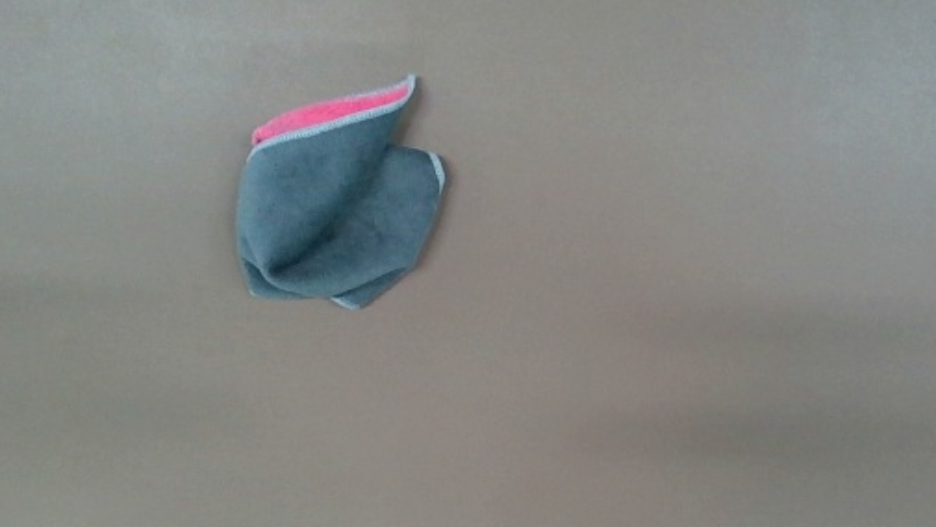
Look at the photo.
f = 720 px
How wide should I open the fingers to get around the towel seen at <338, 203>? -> around 15.5 centimetres
